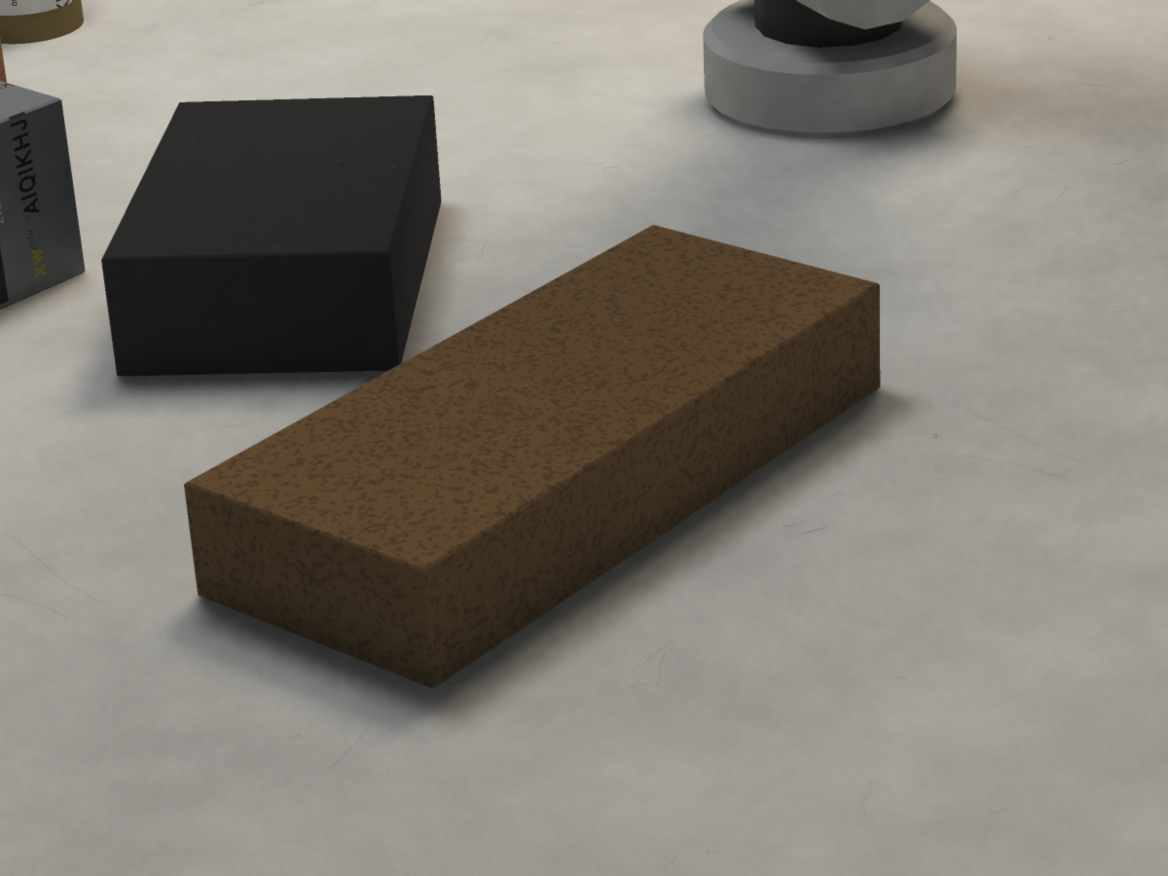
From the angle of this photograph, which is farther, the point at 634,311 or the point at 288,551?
the point at 634,311

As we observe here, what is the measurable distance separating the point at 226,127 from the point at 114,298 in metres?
0.14

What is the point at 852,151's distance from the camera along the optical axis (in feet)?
4.19

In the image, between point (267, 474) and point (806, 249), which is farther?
point (806, 249)

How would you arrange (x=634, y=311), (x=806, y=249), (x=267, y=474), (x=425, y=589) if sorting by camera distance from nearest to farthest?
(x=425, y=589), (x=267, y=474), (x=634, y=311), (x=806, y=249)

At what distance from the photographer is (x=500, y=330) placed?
1.03 m

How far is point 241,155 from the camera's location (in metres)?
1.17

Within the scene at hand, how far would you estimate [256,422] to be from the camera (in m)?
1.07

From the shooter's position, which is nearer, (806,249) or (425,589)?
(425,589)

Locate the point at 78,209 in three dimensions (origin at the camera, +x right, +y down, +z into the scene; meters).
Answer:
(-0.218, -0.098, 1.260)

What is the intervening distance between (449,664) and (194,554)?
4.04 inches

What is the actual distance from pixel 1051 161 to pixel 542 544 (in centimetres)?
42.3

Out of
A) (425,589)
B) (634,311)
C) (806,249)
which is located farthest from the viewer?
(806,249)

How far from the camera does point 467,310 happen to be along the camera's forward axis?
3.762 ft

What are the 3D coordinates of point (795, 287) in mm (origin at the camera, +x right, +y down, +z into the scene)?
(76, -54, 1047)

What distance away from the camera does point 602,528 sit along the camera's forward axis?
0.95 meters

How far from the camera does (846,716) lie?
87.2 cm

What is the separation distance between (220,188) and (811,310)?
0.835 feet

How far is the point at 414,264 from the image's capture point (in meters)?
1.15

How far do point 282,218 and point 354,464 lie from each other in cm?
19.8

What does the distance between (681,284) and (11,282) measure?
0.29 m

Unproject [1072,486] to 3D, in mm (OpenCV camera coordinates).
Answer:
(166, 16, 994)

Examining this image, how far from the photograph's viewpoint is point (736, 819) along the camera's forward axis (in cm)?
82.8
